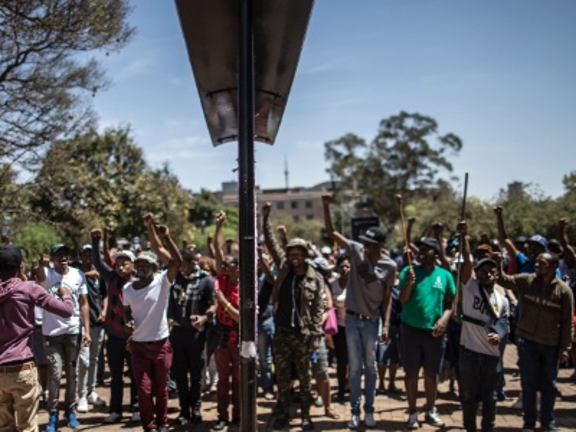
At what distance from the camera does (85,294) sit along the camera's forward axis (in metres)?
7.40

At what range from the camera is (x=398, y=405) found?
28.2 ft

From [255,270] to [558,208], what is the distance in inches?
1251

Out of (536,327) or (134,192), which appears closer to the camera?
(536,327)

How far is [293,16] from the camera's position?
222 centimetres

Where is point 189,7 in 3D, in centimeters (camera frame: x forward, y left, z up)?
(212, 32, 68)

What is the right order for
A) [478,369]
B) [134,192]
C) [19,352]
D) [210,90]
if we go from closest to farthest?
[210,90], [19,352], [478,369], [134,192]

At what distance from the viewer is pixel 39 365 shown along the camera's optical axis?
280 inches

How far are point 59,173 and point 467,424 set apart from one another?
27.9 ft

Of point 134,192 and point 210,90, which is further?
point 134,192

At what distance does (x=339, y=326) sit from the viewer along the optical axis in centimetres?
889

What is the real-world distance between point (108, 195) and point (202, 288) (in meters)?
19.4

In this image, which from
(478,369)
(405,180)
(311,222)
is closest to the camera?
(478,369)

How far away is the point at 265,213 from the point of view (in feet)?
20.7

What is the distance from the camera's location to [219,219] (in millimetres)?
5994

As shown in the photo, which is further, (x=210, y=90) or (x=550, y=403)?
(x=550, y=403)

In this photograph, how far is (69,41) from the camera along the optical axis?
997 centimetres

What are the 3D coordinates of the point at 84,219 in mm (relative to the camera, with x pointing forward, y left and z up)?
(15615, 4950, -87)

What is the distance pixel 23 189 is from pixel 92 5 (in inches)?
163

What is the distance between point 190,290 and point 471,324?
3050 millimetres

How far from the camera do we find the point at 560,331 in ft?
22.4

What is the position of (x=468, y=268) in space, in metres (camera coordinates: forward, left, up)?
(7.11, -1.91, -0.56)

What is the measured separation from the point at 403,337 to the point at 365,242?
1141 millimetres
